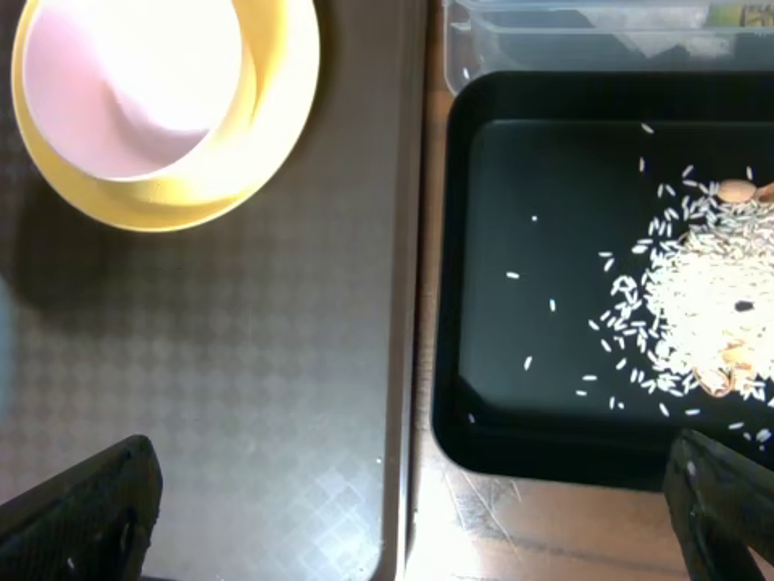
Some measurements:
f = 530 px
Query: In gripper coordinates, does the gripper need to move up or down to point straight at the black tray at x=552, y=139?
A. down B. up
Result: B.
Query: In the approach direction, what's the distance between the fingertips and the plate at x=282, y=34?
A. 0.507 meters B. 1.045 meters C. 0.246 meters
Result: C.
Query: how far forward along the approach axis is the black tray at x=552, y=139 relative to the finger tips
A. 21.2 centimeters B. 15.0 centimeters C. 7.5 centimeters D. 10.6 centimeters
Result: A.
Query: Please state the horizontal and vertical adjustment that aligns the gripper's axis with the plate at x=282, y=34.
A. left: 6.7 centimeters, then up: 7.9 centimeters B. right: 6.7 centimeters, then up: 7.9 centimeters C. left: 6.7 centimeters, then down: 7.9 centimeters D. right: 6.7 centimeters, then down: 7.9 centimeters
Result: A.
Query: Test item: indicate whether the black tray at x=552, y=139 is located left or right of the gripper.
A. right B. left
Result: A.
